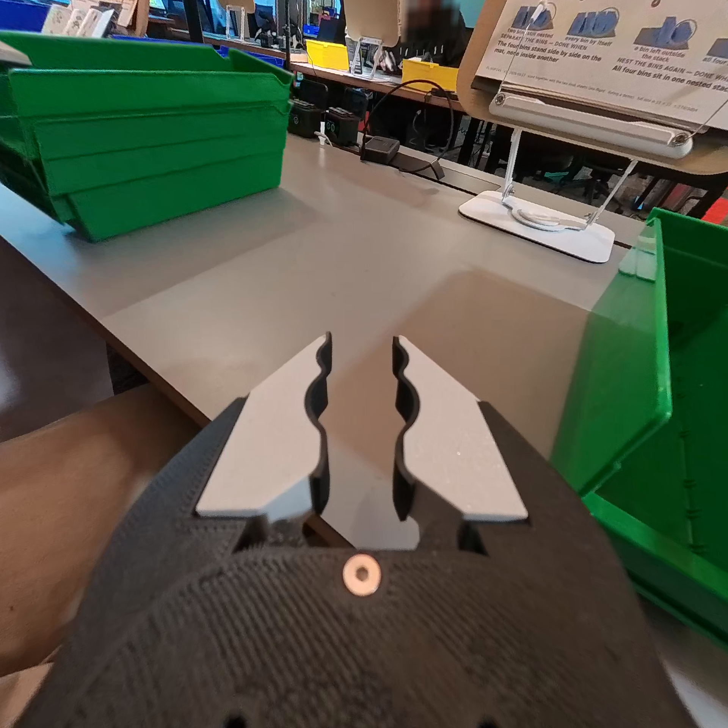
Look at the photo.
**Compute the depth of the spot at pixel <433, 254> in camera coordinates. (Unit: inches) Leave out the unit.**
15.0

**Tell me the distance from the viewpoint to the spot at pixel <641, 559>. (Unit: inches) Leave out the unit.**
4.9

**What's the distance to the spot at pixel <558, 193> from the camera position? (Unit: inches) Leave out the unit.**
119.6

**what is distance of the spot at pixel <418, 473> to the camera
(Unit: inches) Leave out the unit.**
2.8

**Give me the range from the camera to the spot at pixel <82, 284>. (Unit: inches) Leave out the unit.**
10.3

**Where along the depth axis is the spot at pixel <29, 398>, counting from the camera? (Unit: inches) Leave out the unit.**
23.3

